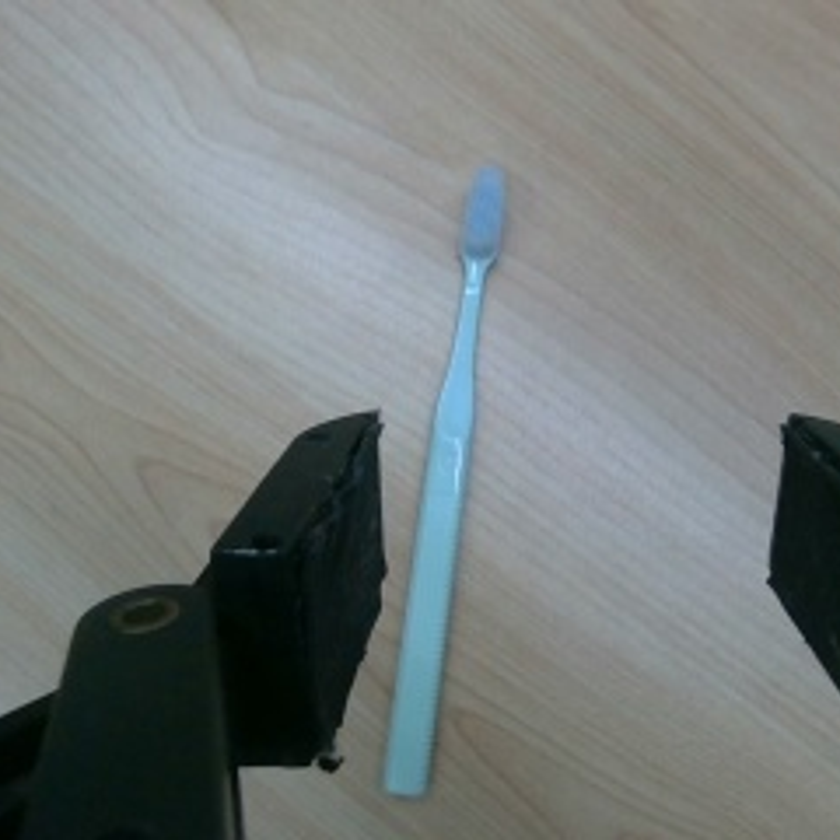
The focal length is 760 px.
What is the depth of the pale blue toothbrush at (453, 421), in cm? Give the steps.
Actual span ≈ 19.0 cm
Endpoints: (404, 796), (487, 165)
Span in pixels = √((487 − 404)² + (796 − 165)²) = 636 px
Distance from the camera = focal length × actual span / span in pixels = 760 × 19.0 / 636 = 22.7 cm
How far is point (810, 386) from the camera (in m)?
0.248
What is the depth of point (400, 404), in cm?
23.4
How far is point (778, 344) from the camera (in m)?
0.249
